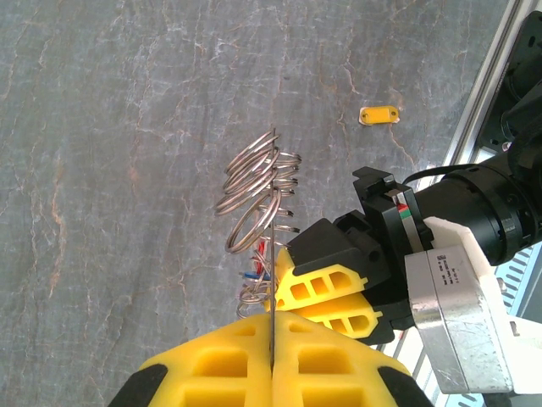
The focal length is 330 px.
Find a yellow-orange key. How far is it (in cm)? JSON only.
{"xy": [378, 114], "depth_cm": 43.1}
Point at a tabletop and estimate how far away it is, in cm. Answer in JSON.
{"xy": [119, 127], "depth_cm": 44.3}
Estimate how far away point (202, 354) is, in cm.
7.0
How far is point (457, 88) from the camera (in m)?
0.44
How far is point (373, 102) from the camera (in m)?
0.44
